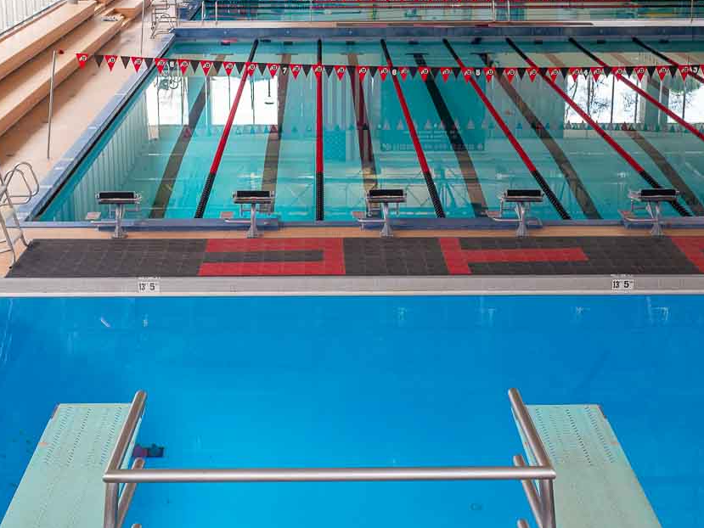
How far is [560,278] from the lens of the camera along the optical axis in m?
10.6

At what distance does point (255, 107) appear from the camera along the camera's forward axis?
18.6 m

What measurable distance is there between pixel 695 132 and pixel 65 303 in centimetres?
1032

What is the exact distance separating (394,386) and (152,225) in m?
4.22

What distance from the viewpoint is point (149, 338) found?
9.56 metres

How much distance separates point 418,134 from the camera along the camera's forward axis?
16732mm

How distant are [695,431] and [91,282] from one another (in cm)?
538

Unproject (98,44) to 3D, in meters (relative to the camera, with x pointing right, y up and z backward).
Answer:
(-5.09, 4.39, -22.61)

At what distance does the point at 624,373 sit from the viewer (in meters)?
9.05

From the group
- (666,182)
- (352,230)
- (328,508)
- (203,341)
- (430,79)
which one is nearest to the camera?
(328,508)

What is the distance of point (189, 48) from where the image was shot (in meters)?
24.0

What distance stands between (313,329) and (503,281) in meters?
1.90

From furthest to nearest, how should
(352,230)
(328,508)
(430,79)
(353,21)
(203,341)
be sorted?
1. (353,21)
2. (430,79)
3. (352,230)
4. (203,341)
5. (328,508)

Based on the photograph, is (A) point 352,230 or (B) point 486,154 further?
(B) point 486,154

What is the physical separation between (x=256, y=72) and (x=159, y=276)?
1122 centimetres

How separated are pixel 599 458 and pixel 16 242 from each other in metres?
8.87

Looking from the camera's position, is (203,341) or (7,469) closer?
(7,469)

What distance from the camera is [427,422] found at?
8.36 metres

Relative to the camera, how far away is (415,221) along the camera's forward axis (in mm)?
12164

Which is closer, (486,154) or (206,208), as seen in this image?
(206,208)

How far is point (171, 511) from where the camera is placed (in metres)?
7.34

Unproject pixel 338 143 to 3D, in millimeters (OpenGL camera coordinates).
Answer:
(-194, 1697, -16118)

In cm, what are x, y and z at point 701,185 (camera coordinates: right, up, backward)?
(424, 97, -1410)
